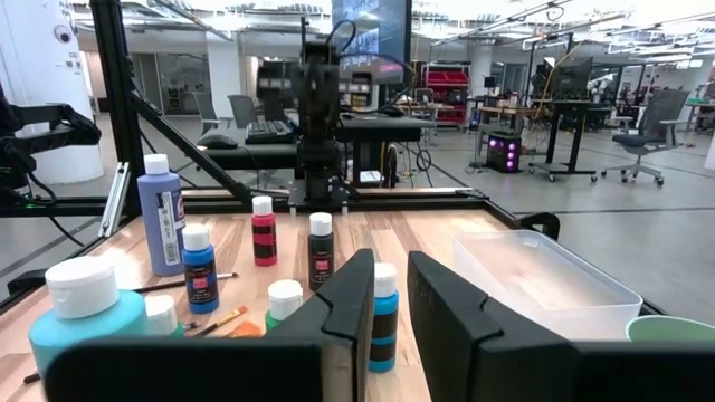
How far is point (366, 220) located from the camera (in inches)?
28.91

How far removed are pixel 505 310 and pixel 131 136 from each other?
0.780 m

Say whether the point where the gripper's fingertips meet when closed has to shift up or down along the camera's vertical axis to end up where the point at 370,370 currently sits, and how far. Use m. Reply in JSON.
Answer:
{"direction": "down", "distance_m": 0.138}

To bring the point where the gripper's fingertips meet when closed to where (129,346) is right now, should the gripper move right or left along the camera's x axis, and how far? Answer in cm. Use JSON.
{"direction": "left", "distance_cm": 3.3}

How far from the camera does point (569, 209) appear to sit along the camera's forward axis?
3437mm

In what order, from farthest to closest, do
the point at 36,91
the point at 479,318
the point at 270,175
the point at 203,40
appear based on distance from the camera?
1. the point at 203,40
2. the point at 36,91
3. the point at 270,175
4. the point at 479,318

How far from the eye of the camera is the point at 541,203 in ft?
11.725

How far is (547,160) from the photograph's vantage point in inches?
190.04

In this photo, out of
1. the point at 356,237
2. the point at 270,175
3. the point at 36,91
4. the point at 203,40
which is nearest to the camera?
the point at 356,237

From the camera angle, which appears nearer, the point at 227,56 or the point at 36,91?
the point at 36,91

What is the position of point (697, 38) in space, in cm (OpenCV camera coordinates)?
(451.2, -217.9, 477.0)

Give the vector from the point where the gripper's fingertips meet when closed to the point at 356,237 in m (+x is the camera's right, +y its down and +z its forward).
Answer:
(-0.010, 0.043, 0.541)

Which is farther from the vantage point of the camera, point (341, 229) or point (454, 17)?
point (454, 17)

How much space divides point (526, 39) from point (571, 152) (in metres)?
1.672

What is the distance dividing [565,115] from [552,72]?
0.664 meters

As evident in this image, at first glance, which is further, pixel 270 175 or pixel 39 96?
pixel 39 96

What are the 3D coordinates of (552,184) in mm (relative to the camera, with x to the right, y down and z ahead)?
(2329, -218, 4294)

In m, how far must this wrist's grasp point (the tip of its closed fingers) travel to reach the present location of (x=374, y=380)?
0.262

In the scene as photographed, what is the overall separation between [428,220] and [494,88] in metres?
5.016

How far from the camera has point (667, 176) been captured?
4.659m

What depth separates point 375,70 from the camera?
3.597 feet

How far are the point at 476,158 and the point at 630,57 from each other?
8.610 ft

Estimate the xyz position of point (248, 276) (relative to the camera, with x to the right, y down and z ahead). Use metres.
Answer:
(-0.154, 0.104, 0.514)

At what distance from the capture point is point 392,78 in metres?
1.042

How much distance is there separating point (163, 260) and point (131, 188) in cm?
29.4

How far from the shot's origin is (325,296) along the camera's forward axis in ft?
0.238

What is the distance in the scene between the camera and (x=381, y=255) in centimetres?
58.1
